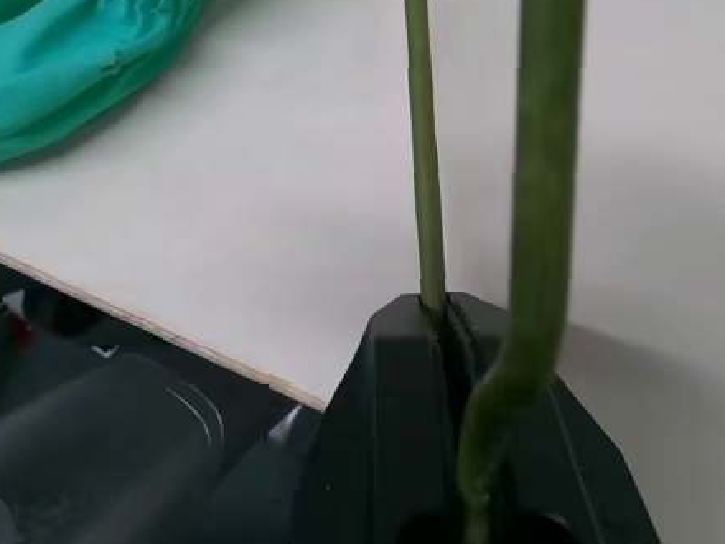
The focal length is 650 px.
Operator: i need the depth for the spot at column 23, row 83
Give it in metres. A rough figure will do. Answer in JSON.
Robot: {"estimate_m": 0.15}
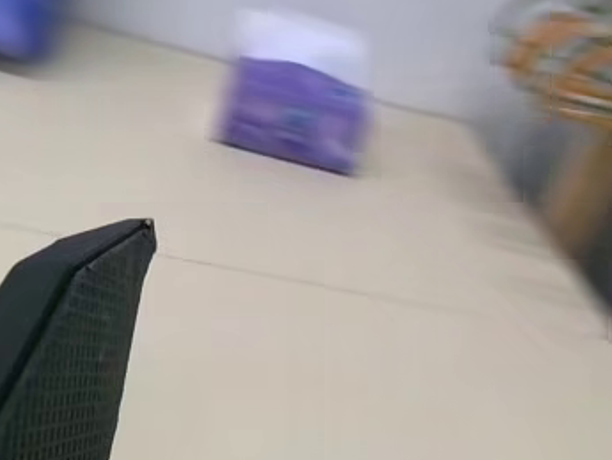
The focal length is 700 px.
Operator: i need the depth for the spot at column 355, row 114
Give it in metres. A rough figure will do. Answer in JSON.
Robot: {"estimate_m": 0.56}
